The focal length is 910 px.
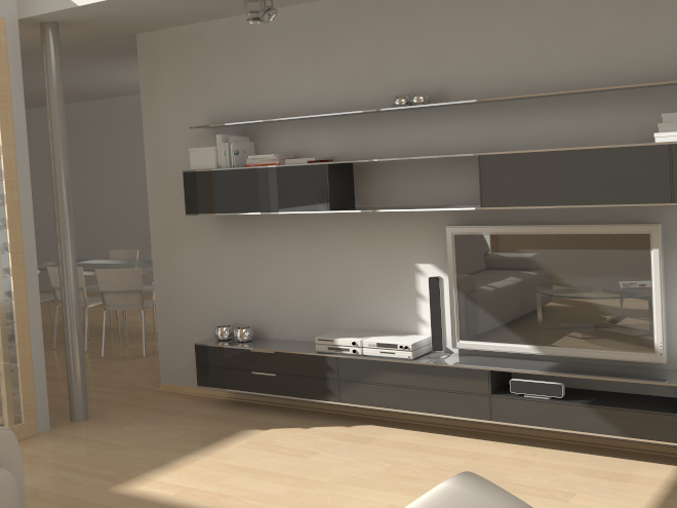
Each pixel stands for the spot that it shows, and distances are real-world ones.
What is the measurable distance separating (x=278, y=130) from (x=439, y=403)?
6.93 feet

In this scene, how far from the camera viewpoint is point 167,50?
6564 millimetres

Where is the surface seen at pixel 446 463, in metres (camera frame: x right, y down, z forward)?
(0.58, 1.13, 4.99)

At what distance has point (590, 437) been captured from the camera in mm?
5168

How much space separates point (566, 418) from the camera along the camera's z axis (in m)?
4.92

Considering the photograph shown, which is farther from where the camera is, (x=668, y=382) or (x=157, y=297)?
(x=157, y=297)

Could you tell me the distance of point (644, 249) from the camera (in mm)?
4795

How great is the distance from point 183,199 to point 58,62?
1.32 m

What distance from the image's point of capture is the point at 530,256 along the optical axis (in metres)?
5.14

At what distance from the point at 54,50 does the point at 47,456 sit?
2.61 meters

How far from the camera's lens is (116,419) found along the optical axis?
622 centimetres

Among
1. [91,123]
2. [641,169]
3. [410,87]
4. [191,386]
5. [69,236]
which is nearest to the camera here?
[641,169]

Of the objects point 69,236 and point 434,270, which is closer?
point 434,270

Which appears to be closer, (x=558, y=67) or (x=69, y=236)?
(x=558, y=67)

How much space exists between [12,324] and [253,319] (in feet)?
5.29

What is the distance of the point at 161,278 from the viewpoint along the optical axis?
686cm

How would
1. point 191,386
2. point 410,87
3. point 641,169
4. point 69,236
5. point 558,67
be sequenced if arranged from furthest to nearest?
point 191,386, point 69,236, point 410,87, point 558,67, point 641,169

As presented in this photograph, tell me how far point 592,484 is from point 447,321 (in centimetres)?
138

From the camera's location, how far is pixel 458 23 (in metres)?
5.31

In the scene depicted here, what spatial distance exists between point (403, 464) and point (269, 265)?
1.86m

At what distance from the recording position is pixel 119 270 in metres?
8.18

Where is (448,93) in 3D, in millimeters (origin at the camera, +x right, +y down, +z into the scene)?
(656, -953, 5393)

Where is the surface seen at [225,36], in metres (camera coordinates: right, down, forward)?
(-0.79, -1.51, 6.26)
